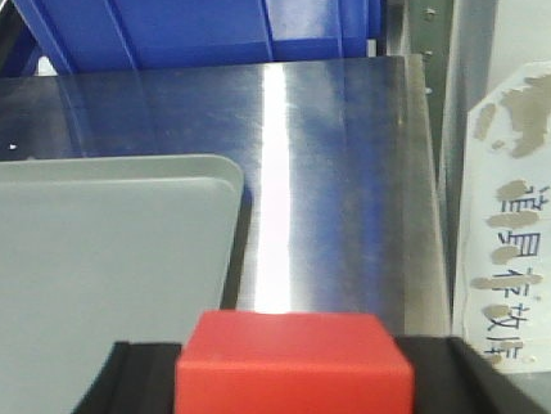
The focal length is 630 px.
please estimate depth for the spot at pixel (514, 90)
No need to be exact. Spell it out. Seven hundred eighty-three millimetres.
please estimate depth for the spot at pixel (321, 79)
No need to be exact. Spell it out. Five hundred forty millimetres.
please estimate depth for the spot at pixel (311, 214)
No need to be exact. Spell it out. Four hundred thirty millimetres.
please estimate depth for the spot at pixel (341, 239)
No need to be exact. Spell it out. Four hundred eleven millimetres.
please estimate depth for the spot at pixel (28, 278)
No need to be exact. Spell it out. Four hundred nineteen millimetres.
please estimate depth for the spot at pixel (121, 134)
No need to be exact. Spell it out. Five hundred twenty-three millimetres.
